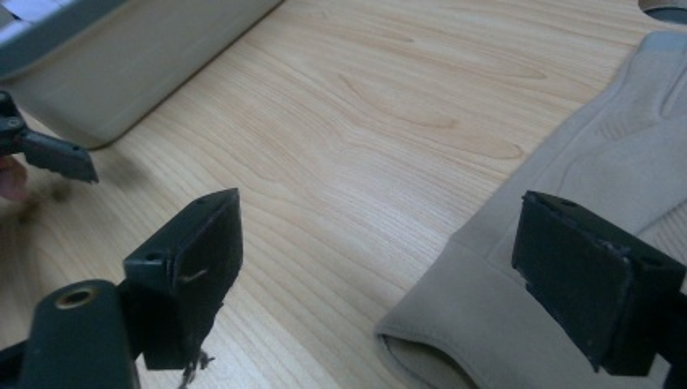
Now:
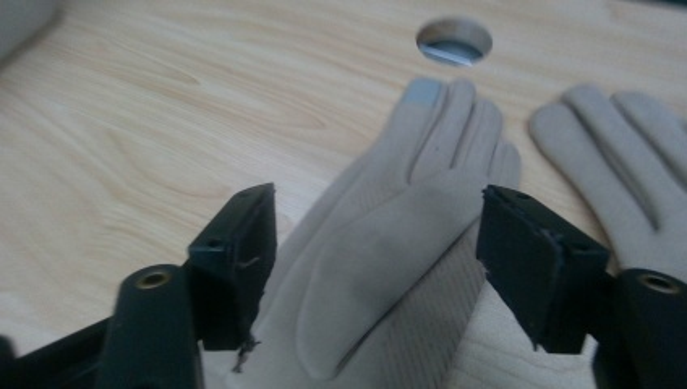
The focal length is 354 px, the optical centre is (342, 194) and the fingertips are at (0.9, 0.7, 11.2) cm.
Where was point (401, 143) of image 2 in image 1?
[648, 83]
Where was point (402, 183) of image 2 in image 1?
[656, 117]
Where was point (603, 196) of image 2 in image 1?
out of view
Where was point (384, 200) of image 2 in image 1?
[635, 130]
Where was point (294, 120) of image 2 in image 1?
[512, 71]
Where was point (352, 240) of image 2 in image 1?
[605, 159]
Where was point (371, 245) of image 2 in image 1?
[629, 164]
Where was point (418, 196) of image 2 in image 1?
[676, 128]
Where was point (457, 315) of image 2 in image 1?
out of view
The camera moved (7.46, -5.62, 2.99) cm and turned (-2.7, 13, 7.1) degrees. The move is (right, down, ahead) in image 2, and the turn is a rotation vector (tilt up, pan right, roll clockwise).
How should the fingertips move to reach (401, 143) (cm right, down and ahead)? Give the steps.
In image 1: (648, 83)
Lens distortion: small
Corrected for the turn = (648, 83) rotated by (2.7, -13, -7.1) degrees = (519, 54)
Disparity in x = 519 - 401 = 118 px
Pixels from centre = 519 - 342 = 177 px
Depth = (focal length * move right - pixels from centre * move ahead) / disparity = (354 * 7.46 - 177 * 2.99) / 118 = (2640.84 - 529.23) / 118 = 2111.61 / 118 = 17.9 cm
Right of the camera = (x - centre x) * depth / focal length = (401 - 342) * 17.9 / 354 = 3.0 cm
Down from the camera = (y - centre y) * depth / focal length = (143 - 194) * 17.9 / 354 = -2.6 cm
Offset = (right, down, depth) - fingertips = (3.0, -2.6, 17.9) - (0.9, 0.7, 11.2) = (2.1, -3.3, 6.7) cm
Between the fingers? no
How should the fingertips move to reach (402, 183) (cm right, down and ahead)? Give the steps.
In image 1: (656, 117)
Lens distortion: small
Corrected for the turn = (656, 117) rotated by (2.7, -13, -7.1) degrees = (527, 83)
Disparity in x = 527 - 402 = 125 px
Pixels from centre = 527 - 342 = 185 px
Depth = (focal length * move right - pixels from centre * move ahead) / disparity = (354 * 7.46 - 185 * 2.99) / 125 = (2640.84 - 553.15) / 125 = 2087.69 / 125 = 16.7 cm
Right of the camera = (x - centre x) * depth / focal length = (402 - 342) * 16.7 / 354 = 2.8 cm
Down from the camera = (y - centre y) * depth / focal length = (183 - 194) * 16.7 / 354 = -0.5 cm
Offset = (right, down, depth) - fingertips = (2.8, -0.5, 16.7) - (0.9, 0.7, 11.2) = (1.9, -1.2, 5.5) cm
Between the fingers? no
